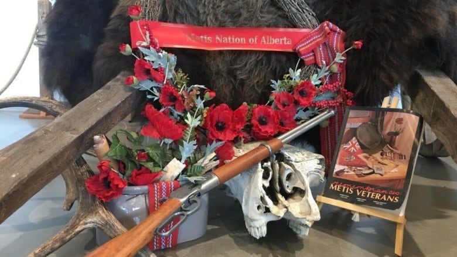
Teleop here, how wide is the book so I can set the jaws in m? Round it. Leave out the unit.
0.2
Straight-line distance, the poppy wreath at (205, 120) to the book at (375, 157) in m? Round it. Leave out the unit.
0.5
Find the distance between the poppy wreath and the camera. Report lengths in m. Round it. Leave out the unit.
1.7
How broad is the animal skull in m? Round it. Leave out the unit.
0.3
